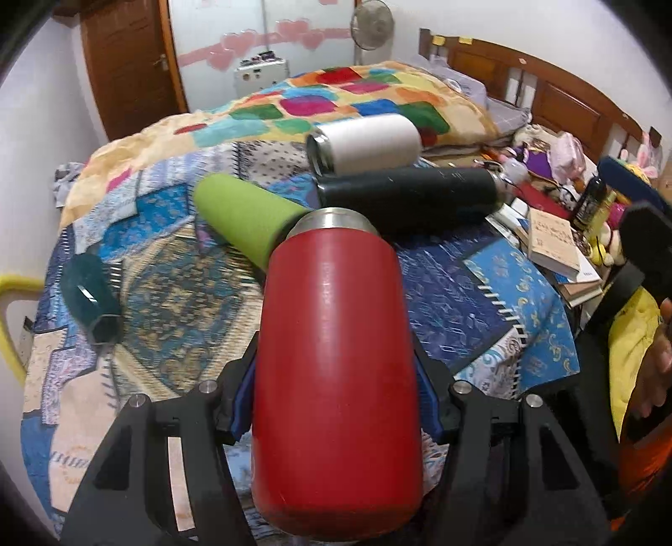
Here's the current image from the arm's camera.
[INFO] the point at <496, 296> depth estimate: 8.1 inches
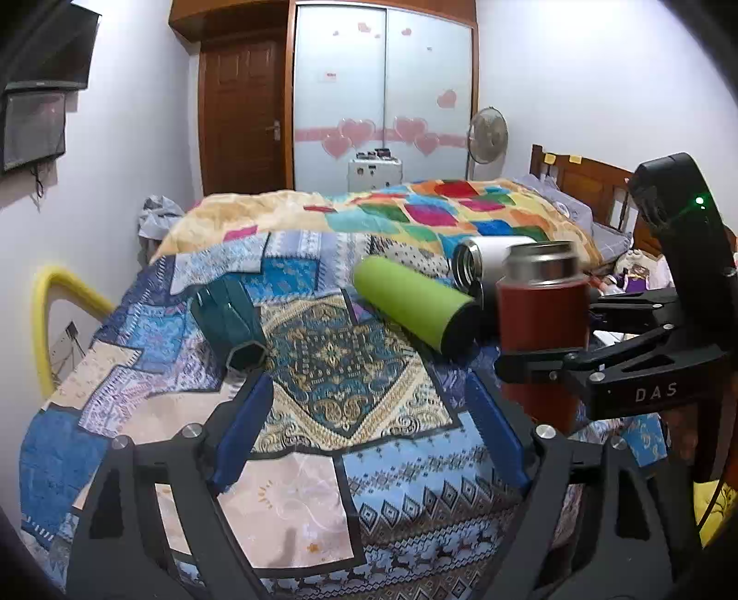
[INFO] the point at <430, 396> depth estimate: 9.4 inches
